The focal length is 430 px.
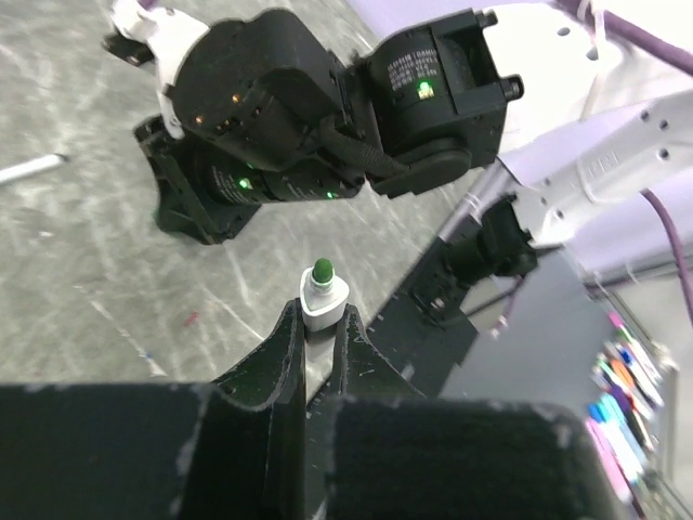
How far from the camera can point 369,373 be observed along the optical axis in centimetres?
8.6

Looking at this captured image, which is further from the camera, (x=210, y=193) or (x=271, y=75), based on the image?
(x=210, y=193)

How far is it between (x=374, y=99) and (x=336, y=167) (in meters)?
0.043

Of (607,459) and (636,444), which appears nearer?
(607,459)

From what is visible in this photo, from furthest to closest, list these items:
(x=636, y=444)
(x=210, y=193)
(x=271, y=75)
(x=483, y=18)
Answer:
1. (x=636, y=444)
2. (x=210, y=193)
3. (x=483, y=18)
4. (x=271, y=75)

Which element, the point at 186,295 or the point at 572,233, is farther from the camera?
the point at 572,233

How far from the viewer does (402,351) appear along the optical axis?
48.1cm

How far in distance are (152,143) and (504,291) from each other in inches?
19.97

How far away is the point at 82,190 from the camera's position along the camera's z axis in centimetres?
36.0

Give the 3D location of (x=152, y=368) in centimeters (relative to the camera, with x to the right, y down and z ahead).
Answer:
(-15.5, 8.5, 33.9)

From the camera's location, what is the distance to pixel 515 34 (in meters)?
0.215

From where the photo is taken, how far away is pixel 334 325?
0.123m

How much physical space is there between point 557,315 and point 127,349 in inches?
24.51

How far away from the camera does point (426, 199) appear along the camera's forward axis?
612 millimetres

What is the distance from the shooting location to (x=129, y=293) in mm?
351

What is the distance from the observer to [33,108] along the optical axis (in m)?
0.362

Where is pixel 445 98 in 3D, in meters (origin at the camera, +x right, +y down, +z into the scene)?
(0.050, -0.083, 0.212)

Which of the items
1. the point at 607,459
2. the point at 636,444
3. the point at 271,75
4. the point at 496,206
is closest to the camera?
the point at 271,75

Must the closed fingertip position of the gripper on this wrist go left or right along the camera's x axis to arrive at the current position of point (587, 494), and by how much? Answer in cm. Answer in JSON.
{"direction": "right", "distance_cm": 2.4}

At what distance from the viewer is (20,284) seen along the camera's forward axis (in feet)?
1.023

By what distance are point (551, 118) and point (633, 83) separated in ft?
0.143

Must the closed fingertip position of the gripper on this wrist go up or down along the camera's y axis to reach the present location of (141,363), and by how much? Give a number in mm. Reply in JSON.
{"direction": "down", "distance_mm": 63}

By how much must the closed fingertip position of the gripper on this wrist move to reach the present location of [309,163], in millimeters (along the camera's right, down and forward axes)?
(-15, -75, 94)

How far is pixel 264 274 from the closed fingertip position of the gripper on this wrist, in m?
0.287

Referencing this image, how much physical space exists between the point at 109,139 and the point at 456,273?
421mm

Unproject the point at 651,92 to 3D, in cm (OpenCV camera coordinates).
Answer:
(16.9, -9.4, 23.2)

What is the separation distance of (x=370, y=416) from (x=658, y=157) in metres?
0.393
